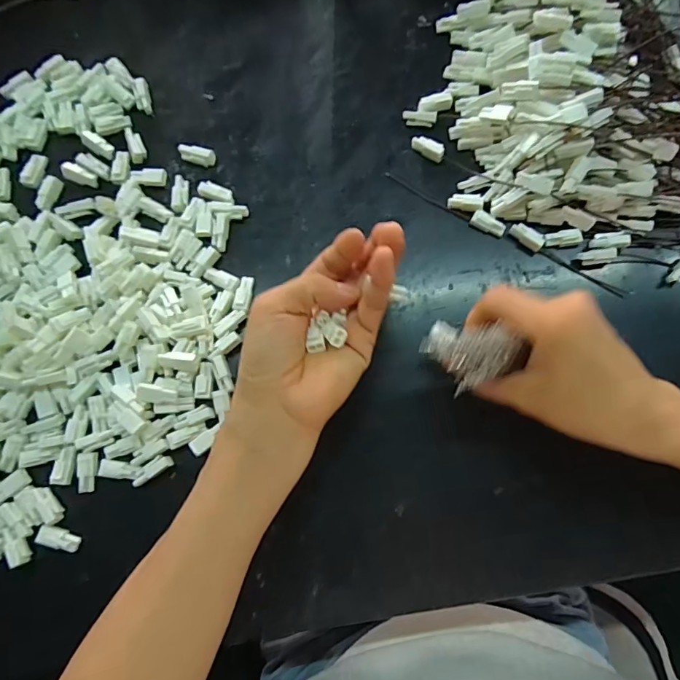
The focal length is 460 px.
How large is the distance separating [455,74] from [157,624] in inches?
16.40

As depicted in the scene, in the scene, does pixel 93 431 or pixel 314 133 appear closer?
pixel 93 431

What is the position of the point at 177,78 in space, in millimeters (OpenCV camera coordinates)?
(-127, -207, 386)

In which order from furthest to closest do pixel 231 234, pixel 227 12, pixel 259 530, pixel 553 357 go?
pixel 227 12
pixel 231 234
pixel 259 530
pixel 553 357

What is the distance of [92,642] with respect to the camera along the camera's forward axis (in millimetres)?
245

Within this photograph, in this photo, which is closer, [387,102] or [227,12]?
[387,102]

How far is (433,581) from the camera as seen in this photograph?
0.28 m

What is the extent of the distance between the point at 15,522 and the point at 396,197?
0.34 metres

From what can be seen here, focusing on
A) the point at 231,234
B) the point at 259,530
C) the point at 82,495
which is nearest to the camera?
the point at 259,530

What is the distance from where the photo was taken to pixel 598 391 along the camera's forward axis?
0.23 meters

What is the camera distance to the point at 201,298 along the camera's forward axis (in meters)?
0.33

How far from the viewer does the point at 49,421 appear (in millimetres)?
314

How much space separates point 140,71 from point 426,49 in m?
0.23

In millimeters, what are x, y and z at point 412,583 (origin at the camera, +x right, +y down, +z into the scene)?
(47, 154, 277)

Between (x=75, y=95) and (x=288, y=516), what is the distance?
0.36 metres

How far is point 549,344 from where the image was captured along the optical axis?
0.23m

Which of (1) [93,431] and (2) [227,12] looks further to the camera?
(2) [227,12]

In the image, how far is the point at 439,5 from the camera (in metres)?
0.38

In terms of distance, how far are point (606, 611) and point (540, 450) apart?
359mm

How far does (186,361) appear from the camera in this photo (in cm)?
30.9

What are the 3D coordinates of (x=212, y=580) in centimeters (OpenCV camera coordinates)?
(-7.1, 13.7, 25.8)

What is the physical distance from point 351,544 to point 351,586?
0.02 metres

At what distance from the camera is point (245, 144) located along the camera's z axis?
1.198 feet
